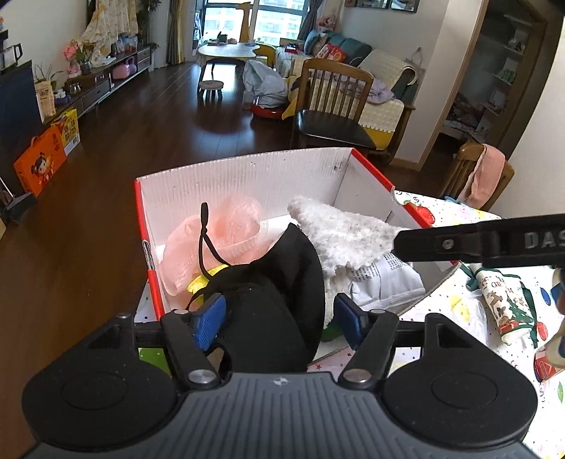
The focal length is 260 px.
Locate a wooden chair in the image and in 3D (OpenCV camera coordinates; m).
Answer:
(332, 106), at (0.329, -0.806, 1.488)

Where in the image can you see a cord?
(204, 220)

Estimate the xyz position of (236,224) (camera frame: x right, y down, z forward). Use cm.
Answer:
(-4.0, -1.1, 24.8)

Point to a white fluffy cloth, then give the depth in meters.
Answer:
[346,233], 0.209 meters

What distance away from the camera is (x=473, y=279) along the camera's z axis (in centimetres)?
34.8

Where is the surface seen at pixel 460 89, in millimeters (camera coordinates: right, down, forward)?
(2565, -2075, 2663)

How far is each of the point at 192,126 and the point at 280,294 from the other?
2.165m

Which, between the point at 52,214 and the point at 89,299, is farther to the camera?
the point at 52,214

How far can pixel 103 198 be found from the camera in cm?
129.6

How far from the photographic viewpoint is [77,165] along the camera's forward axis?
4.770 ft

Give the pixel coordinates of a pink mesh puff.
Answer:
[226, 230]

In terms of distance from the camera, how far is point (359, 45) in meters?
2.112

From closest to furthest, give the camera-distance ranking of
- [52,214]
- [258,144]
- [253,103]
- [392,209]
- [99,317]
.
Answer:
[392,209] < [99,317] < [52,214] < [258,144] < [253,103]

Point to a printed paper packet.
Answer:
(385, 279)

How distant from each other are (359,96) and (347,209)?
140.1cm

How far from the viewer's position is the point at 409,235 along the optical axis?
14.9 centimetres

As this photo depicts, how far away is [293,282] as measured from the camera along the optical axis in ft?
0.478

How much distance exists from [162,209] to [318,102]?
1512mm

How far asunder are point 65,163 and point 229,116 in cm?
146.3

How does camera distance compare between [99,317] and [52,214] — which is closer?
[99,317]

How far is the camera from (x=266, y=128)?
83.25 inches

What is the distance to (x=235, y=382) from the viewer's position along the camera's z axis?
0.187 ft
